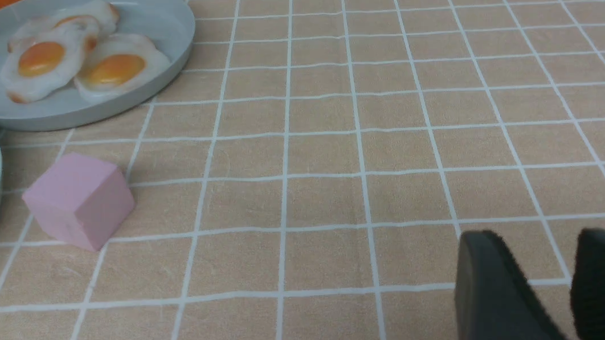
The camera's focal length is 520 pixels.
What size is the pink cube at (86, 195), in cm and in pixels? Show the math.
True span ≈ 5.4 cm
Edge pixels: (48, 234), (117, 166)
Apparent span = √((117 − 48)² + (234 − 166)²) = 97 px
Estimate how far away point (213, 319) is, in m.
0.248
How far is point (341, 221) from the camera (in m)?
0.289
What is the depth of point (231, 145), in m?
0.337
